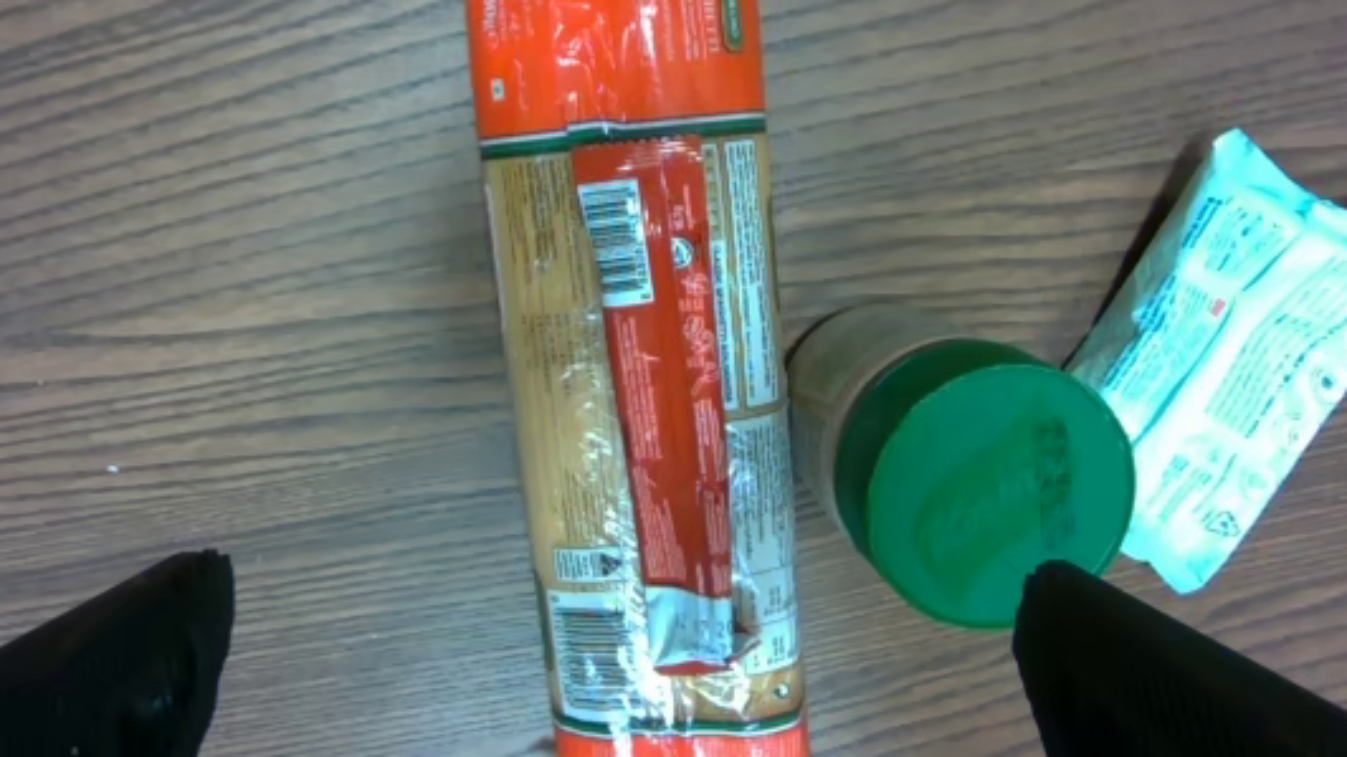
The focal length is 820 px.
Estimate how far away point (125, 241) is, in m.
0.24
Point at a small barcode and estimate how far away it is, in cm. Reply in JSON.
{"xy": [611, 201], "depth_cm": 21.3}
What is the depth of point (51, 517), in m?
0.26
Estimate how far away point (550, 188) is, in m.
0.22
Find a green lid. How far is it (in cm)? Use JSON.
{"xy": [1003, 474], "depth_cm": 18.8}
